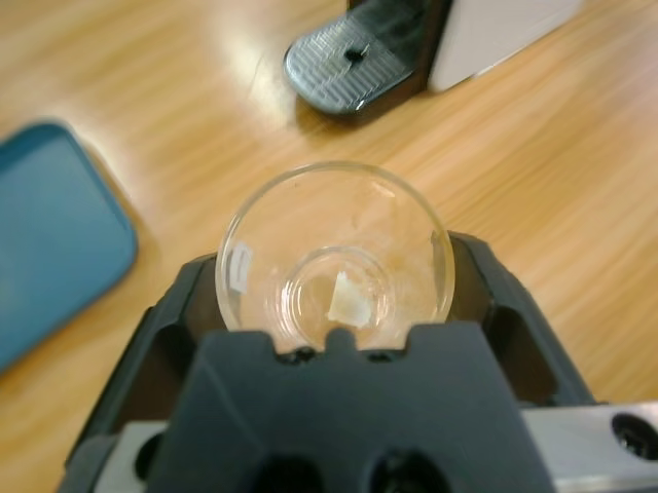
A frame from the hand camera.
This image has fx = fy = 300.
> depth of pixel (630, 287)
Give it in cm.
20.2 centimetres
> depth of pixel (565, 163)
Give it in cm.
23.1 centimetres
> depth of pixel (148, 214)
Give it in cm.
22.7 centimetres
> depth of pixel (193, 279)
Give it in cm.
9.7 centimetres
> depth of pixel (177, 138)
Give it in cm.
24.7 centimetres
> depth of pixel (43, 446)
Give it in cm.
18.0 centimetres
